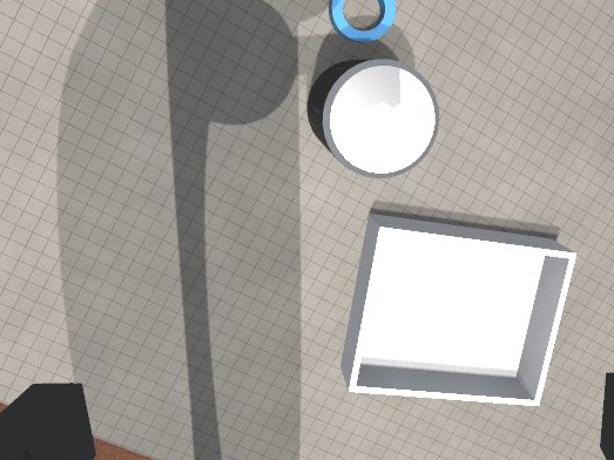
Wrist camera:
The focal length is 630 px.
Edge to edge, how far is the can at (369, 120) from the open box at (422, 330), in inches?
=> 1.9 inches
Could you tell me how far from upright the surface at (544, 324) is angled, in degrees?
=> 0°
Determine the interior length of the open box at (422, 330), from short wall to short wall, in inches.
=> 6.1 inches
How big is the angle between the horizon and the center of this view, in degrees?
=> 74°
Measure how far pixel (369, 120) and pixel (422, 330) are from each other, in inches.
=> 8.9 inches
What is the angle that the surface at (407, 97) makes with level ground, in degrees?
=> 0°
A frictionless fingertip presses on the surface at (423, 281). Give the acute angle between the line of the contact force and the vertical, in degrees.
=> 0°
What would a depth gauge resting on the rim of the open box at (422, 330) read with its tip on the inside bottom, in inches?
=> 1.5 inches
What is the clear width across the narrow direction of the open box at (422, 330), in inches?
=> 4.9 inches
